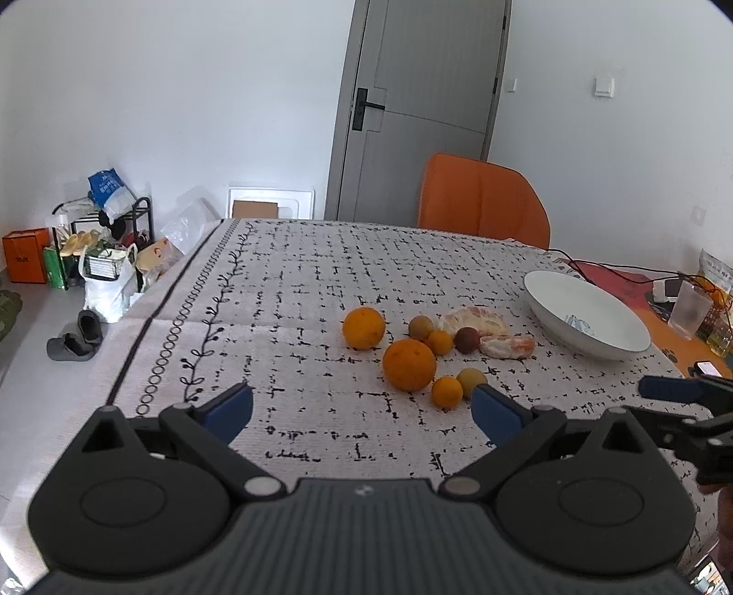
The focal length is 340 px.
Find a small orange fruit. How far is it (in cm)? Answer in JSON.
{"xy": [362, 329], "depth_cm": 29.4}
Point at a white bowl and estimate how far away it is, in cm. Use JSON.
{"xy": [594, 323], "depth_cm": 41.3}
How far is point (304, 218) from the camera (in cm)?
177.5
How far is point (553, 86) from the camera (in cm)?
114.2
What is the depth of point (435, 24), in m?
1.336
